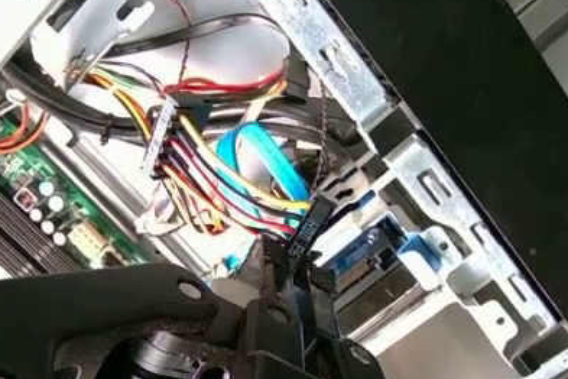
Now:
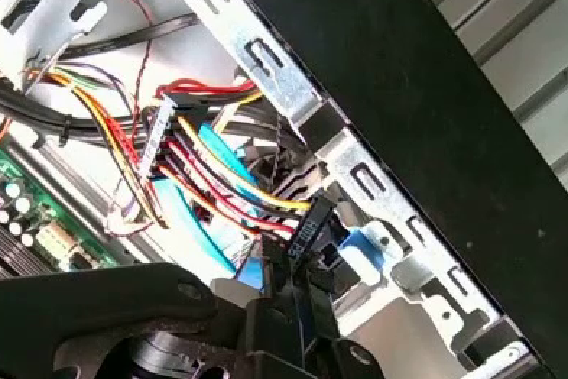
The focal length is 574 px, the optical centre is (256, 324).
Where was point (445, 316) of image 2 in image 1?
[499, 321]
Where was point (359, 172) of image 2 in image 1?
[426, 178]
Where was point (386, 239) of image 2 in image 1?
[445, 244]
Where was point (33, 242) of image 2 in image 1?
[65, 241]
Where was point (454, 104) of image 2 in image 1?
[527, 112]
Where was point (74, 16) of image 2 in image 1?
[120, 15]
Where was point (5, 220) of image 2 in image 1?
[37, 218]
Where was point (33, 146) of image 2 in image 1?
[68, 145]
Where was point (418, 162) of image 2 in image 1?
[487, 169]
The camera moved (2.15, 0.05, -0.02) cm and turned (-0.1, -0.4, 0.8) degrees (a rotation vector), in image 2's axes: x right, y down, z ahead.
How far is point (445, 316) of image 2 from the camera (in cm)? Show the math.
Match in image 1: (499, 321)
Lens distortion: small
Corrected for the turn = (499, 321) rotated by (0.1, 0.4, -0.8) degrees = (504, 317)
Shift in x = 504 - 445 = 59 px
Pixels from centre = 504 - 256 = 248 px
Depth = (focal length × move right - pixels from centre × move ahead) / shift = (574 × 2.15 - 248 × (-0.02)) / 59 = (1234.1 - (-4.96)) / 59 = 1239.06 / 59 = 21.0 cm
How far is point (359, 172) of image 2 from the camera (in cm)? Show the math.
Match in image 1: (426, 178)
Lens distortion: small
Corrected for the turn = (426, 178) rotated by (0.1, 0.4, -0.8) degrees = (428, 174)
Shift in x = 428 - 359 = 69 px
Pixels from centre = 428 - 256 = 172 px
Depth = (focal length × move right - pixels from centre × move ahead) / shift = (574 × 2.15 - 172 × (-0.02)) / 69 = (1234.1 - (-3.44)) / 69 = 1237.54 / 69 = 17.9 cm
